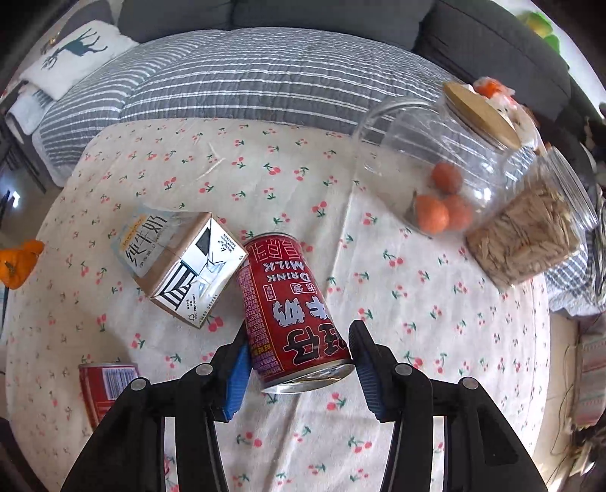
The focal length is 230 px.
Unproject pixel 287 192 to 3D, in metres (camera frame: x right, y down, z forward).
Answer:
(-0.016, -0.067, 0.205)

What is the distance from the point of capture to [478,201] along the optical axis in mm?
154

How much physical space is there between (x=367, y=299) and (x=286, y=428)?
111mm

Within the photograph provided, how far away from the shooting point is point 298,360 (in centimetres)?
8.6

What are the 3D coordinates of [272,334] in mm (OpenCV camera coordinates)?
(-14, 28, 94)

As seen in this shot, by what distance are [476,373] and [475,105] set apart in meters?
0.228

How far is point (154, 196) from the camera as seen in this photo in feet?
0.627

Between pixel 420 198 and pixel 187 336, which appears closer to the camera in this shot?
pixel 187 336

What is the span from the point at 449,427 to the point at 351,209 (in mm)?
180

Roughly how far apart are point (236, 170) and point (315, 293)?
0.162m

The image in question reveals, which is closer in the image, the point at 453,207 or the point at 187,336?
the point at 187,336

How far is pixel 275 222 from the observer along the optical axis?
0.192m

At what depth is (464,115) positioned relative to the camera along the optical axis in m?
0.112

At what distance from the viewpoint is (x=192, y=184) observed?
0.200m

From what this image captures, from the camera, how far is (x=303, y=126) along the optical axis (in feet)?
0.798

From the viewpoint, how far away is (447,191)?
165 millimetres

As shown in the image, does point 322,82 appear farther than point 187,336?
Yes

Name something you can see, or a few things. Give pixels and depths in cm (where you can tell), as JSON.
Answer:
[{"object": "blue milk carton", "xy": [178, 261]}, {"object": "red milk drink can", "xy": [292, 307], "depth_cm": 10.0}]
